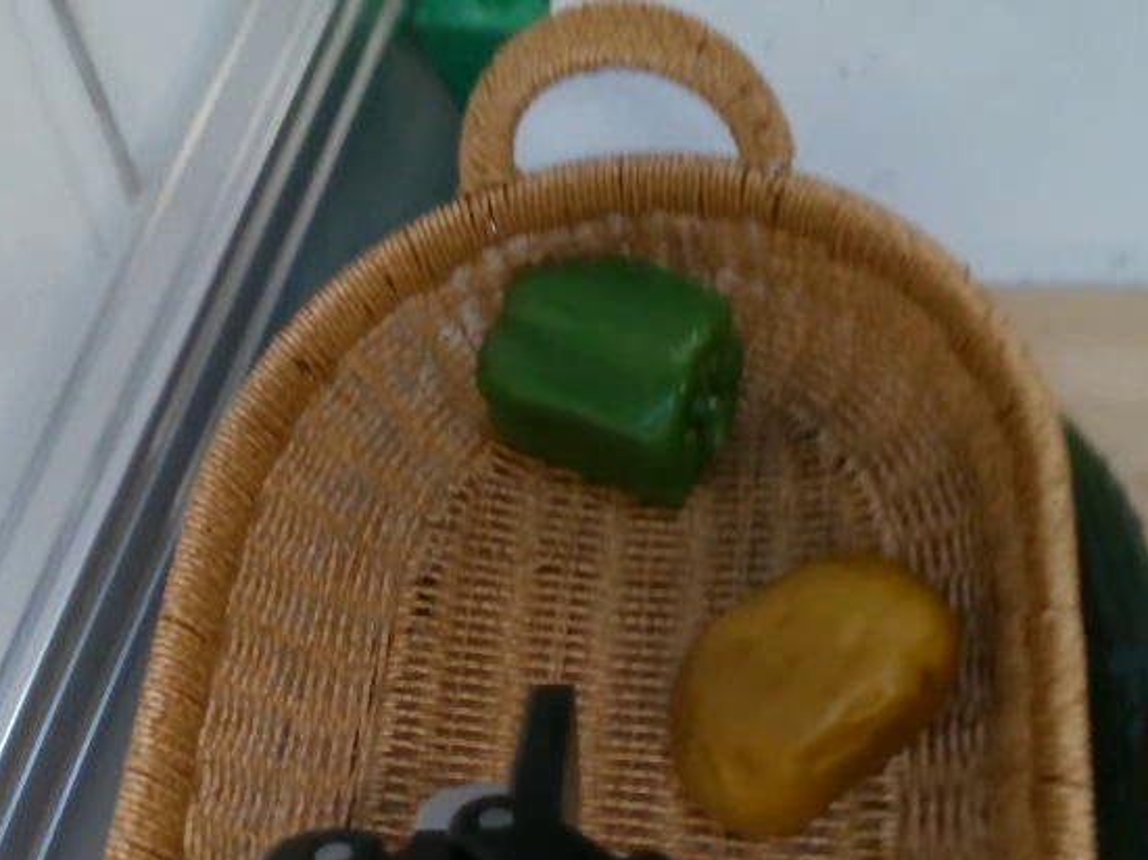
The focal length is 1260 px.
[request] Relative to the basket at (280, 625), which way is the pepper in the photo: right or left?
[reply] right
[request] With an aperture of 6 centimeters, is the gripper too narrow for the pepper?
[reply] yes
[request] Assuming the basket at (280, 625) stays put, should the pepper be carried down or up in the picture to reach it?
[reply] down
